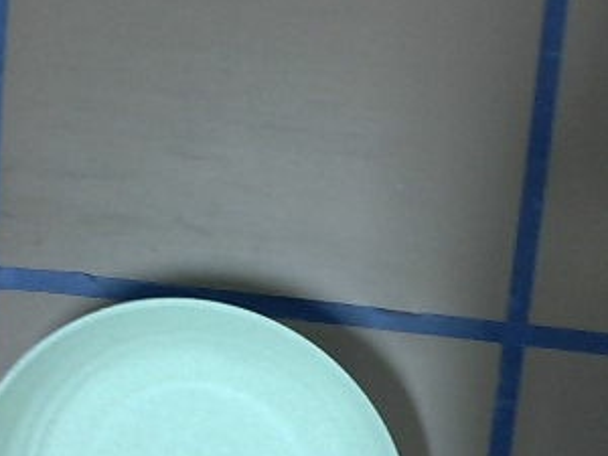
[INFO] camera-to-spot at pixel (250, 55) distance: 0.409 m
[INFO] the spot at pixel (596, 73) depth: 0.387 m
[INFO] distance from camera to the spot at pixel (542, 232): 0.400 m
